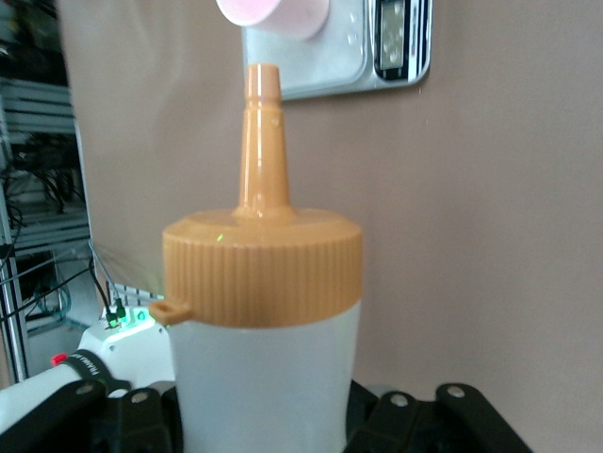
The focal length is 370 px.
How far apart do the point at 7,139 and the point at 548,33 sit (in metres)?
1.407

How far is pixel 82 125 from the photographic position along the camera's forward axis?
0.658 meters

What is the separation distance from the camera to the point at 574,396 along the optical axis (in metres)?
0.318

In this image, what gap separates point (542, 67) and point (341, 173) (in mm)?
200

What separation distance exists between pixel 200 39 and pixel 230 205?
0.728 ft

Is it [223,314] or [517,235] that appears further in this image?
[517,235]

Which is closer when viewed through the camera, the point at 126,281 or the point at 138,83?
the point at 138,83

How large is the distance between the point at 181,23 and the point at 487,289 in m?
0.499

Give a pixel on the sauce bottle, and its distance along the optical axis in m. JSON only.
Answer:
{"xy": [265, 330], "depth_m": 0.090}

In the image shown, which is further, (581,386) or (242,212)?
(581,386)

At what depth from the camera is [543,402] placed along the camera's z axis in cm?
33.2

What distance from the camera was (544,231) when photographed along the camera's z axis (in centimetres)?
31.0

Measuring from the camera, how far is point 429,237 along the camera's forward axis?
0.363m

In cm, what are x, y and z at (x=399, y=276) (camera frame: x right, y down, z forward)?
(10.1, 5.1, 38.7)

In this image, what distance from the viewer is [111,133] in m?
0.614

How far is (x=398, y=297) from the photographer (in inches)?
15.40

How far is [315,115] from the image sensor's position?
1.338 ft

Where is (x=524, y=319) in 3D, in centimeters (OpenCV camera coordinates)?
(20.1, 8.3, 32.9)
